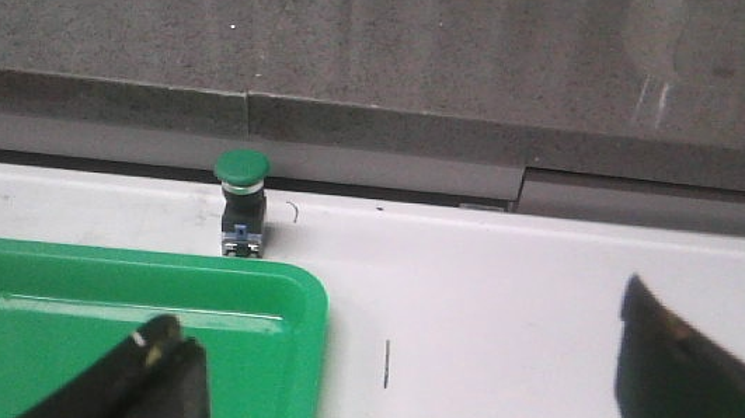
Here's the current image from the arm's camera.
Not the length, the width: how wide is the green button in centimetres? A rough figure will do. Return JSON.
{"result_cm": 4}

